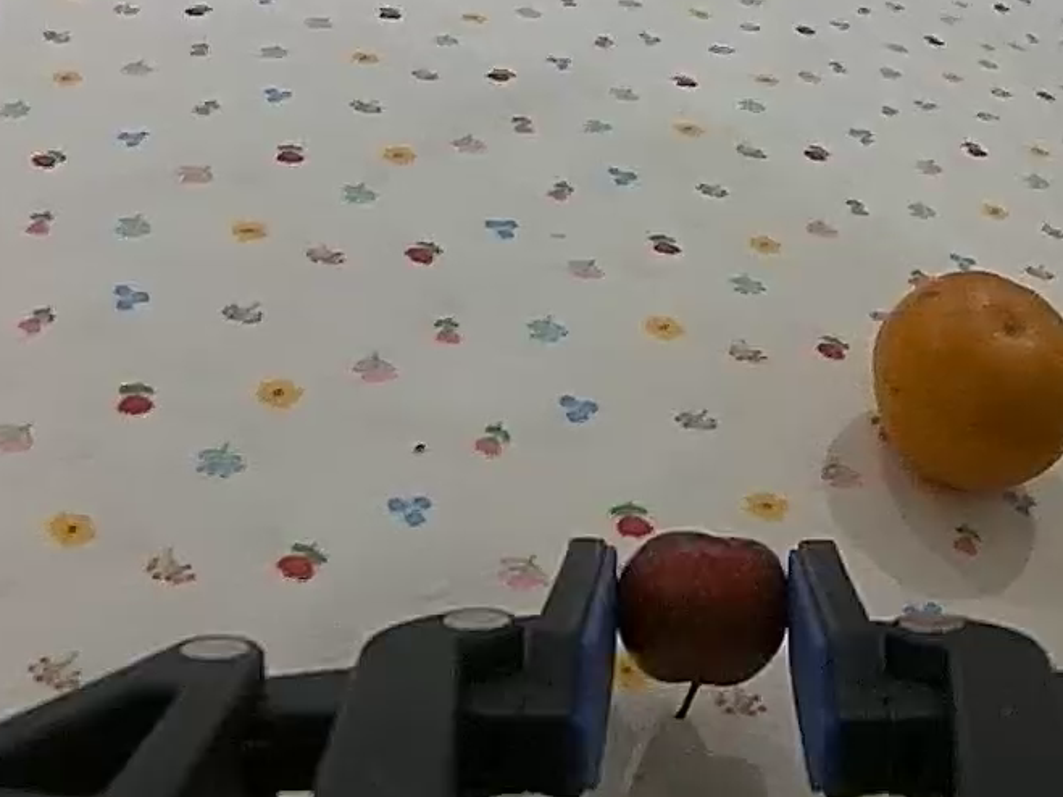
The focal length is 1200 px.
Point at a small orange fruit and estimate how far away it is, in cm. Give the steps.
Position in the image: (976, 362)
Edges: (979, 271), (979, 491)
Size in pixels = 491 - 271 = 220 px
Physical size ≈ 4.1 cm
Distance = focal length × physical size / size in pixels = 1200 × 4.1 / 220 = 22.4 cm
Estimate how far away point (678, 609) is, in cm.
13.6
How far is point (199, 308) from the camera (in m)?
0.216
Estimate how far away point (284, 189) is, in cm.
25.4
